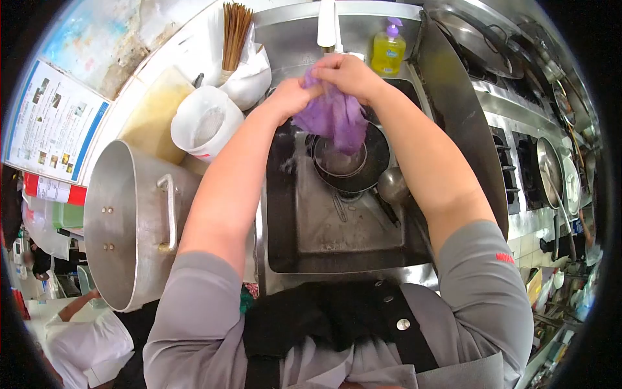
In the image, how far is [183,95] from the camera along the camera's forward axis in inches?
14.94

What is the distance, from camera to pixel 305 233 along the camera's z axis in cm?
74.6

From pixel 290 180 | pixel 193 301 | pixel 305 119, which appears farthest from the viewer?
pixel 290 180

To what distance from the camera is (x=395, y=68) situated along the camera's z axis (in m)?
0.440

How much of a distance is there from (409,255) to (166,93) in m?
0.910

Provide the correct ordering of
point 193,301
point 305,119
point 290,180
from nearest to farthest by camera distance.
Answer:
point 193,301
point 305,119
point 290,180

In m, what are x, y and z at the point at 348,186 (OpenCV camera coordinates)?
(0.161, -0.047, 0.712)

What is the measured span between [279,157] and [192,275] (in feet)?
2.041

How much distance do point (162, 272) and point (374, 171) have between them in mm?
675

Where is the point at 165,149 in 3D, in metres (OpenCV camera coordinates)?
(-0.380, -0.137, 0.441)

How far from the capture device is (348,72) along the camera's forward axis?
27.1 cm

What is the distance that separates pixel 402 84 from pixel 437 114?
0.489 feet

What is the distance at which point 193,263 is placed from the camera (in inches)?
7.46

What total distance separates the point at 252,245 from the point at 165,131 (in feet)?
1.227

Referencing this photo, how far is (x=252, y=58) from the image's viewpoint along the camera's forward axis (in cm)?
36.5

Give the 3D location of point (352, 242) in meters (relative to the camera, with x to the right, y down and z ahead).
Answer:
(0.181, 0.162, 0.712)

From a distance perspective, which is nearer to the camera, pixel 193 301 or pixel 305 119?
pixel 193 301

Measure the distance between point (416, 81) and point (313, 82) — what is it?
1.174 ft

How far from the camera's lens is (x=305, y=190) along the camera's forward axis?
30.12 inches

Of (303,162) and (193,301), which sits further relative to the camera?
(303,162)

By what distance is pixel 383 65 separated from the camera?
1.436ft

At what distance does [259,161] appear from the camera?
11.69 inches
